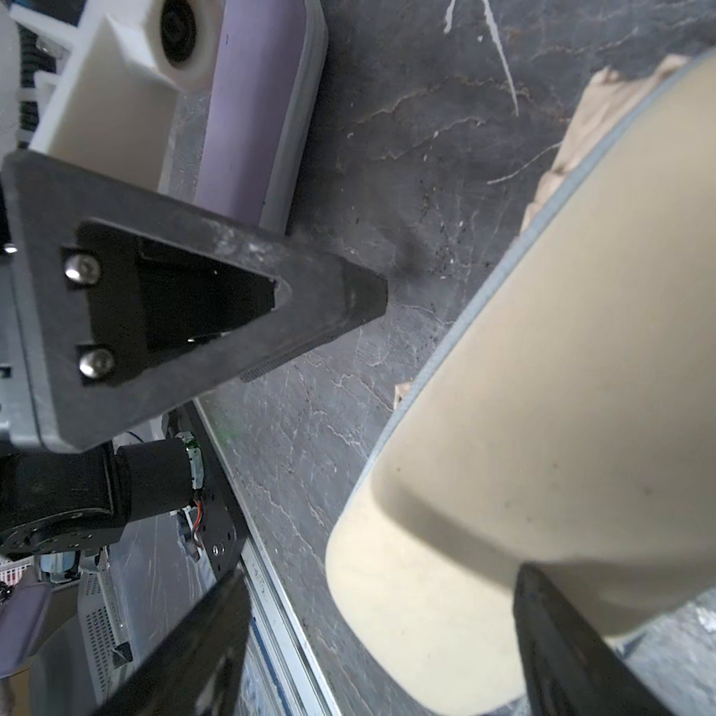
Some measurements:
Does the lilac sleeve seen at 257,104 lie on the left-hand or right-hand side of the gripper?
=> Left.
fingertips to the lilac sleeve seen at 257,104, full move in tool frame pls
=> Left: 7.2 cm, then up: 10.6 cm, then forward: 18.7 cm.
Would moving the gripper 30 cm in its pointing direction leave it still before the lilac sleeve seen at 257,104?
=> No.
